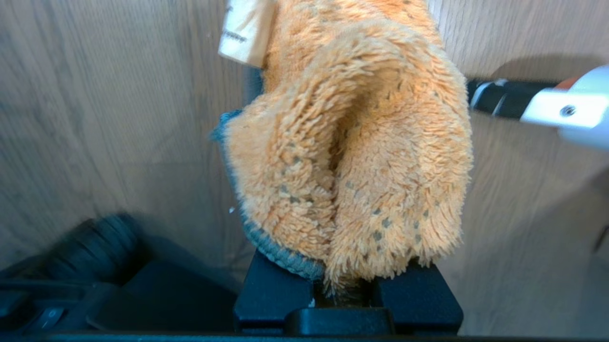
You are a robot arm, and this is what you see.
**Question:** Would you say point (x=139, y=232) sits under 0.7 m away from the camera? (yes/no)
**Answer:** Yes.

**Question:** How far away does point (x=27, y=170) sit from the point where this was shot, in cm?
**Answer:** 42.9 cm.

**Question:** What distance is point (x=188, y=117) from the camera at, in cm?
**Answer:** 40.0 cm.

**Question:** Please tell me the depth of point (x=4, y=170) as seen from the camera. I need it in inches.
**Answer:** 16.9 in.

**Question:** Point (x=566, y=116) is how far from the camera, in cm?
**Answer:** 26.9 cm.

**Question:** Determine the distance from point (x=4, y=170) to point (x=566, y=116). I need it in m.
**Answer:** 0.680 m.

